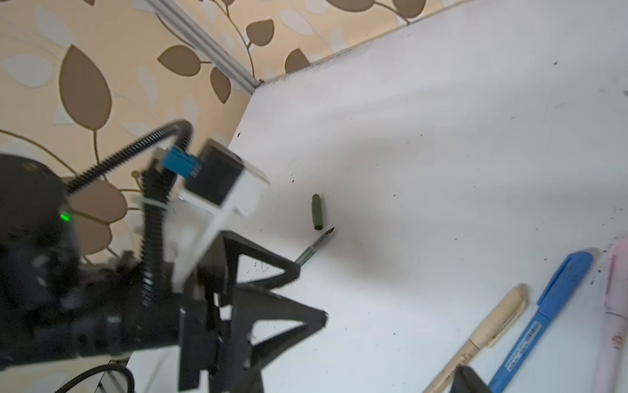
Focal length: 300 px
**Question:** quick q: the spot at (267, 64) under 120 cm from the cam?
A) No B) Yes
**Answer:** B

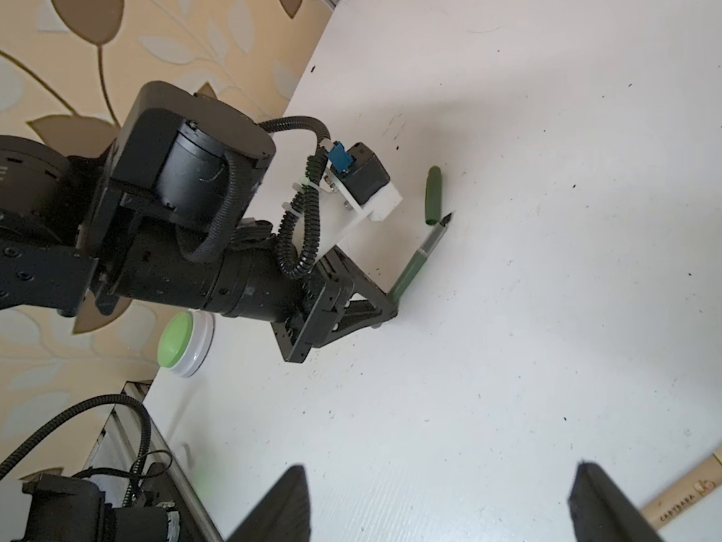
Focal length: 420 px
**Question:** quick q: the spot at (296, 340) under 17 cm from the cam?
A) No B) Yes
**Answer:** A

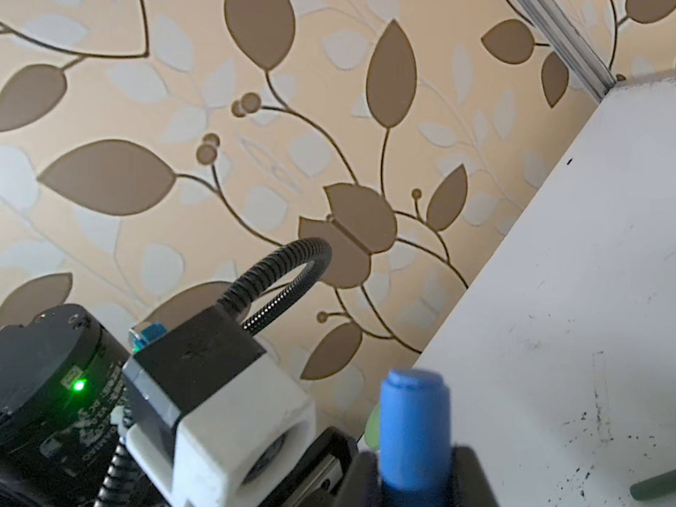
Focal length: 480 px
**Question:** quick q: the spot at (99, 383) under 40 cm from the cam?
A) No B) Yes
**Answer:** B

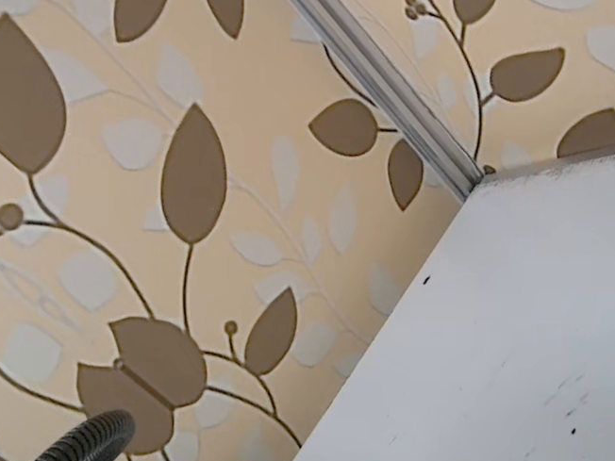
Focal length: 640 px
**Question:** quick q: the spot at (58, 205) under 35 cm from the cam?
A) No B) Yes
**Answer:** A

